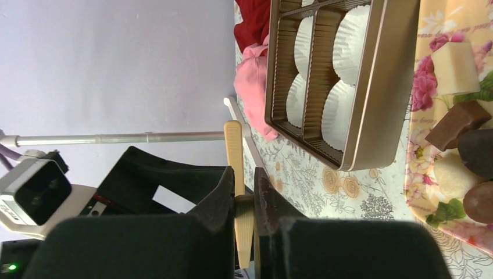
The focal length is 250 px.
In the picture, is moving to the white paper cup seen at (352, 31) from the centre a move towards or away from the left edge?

Away from

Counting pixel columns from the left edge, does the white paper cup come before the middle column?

No

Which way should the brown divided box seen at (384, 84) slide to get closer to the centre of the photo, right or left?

Left

